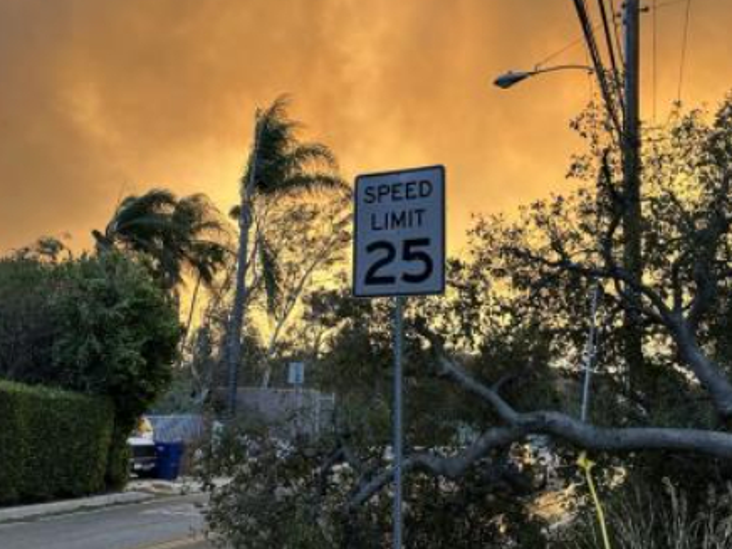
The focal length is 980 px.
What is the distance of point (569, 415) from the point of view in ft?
32.4

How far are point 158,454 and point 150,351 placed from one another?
4456 millimetres

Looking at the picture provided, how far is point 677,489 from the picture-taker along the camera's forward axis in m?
8.80

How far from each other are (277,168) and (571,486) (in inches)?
1040

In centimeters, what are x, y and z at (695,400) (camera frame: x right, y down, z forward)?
(329, 125, 979)

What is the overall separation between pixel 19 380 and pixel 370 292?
585 inches

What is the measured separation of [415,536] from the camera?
9898mm

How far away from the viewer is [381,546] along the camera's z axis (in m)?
9.31

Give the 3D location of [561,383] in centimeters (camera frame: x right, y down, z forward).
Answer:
(215, 119, 1079)

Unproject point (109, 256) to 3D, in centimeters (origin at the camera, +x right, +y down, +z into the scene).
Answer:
(-565, -42, 2159)

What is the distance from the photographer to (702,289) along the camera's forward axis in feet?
32.6

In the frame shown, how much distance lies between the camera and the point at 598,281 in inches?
416

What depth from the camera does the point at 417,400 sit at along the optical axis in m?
10.3

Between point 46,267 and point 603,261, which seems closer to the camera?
point 603,261

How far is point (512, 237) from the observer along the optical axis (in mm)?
10754

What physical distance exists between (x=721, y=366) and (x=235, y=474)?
5.10 metres

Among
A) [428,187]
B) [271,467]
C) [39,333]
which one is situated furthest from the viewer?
[39,333]

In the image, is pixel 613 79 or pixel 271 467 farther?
pixel 613 79

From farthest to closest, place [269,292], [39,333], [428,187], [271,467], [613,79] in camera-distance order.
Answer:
[269,292] > [39,333] > [613,79] > [271,467] > [428,187]

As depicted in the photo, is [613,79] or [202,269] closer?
[613,79]

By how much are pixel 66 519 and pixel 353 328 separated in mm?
8259

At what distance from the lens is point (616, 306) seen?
34.7ft

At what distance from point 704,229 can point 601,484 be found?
108 inches
